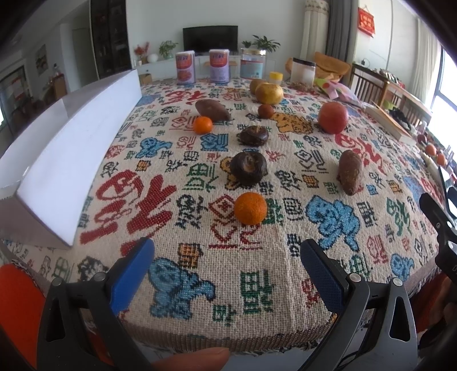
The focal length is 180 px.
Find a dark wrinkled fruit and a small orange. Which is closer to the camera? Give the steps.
Dark wrinkled fruit: at (248, 166), depth ≈ 18.9 cm
Small orange: at (250, 207), depth ≈ 15.2 cm
Compare the depths: 15.2 < 18.9
Answer: small orange
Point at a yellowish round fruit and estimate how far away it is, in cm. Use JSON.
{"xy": [268, 93], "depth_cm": 34.0}
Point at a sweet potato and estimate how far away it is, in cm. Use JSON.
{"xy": [350, 165], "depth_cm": 18.3}
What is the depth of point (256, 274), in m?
0.132
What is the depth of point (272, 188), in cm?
19.5
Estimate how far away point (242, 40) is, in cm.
202.2
